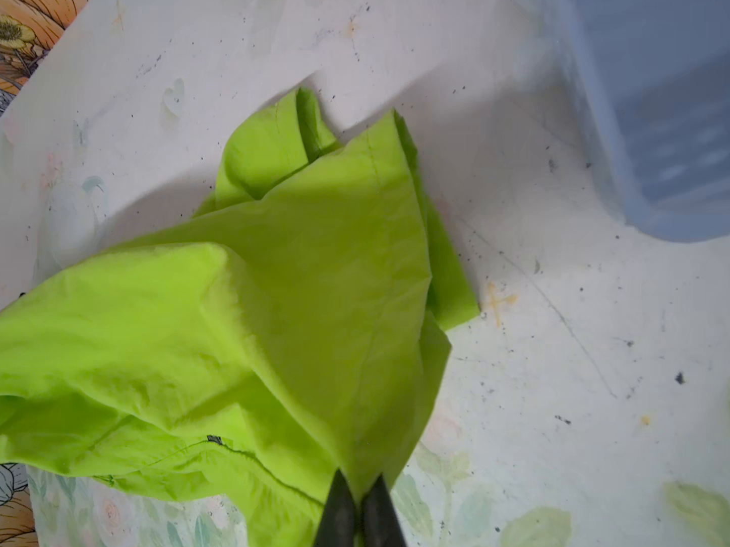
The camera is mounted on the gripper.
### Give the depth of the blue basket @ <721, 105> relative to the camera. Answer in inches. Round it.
7 in or so.

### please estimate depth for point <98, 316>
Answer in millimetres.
Roughly 261 mm from the viewpoint.

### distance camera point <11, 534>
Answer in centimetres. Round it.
I'd estimate 57 cm.

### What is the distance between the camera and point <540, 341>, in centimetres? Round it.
It's about 20 cm away.

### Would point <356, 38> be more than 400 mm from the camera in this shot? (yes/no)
No

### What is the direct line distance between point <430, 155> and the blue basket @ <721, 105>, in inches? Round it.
Straight line: 5 in.

